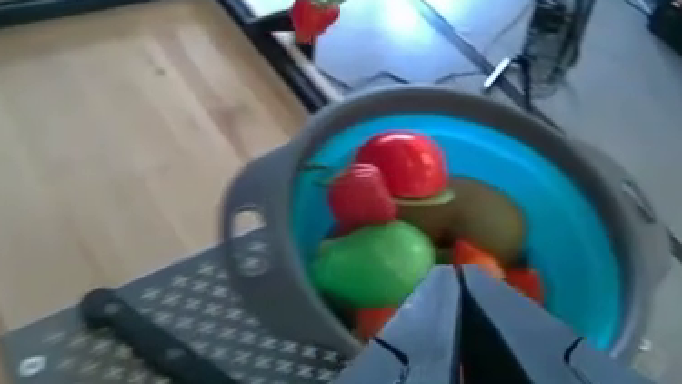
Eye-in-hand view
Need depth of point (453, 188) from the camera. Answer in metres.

approx. 0.342 m

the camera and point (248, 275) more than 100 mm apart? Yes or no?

yes

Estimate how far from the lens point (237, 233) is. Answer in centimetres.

approx. 27.0 cm

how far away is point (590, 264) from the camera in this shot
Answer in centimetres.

approx. 32.3 cm

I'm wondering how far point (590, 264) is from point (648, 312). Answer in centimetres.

approx. 5.1 cm

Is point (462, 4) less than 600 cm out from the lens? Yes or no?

yes

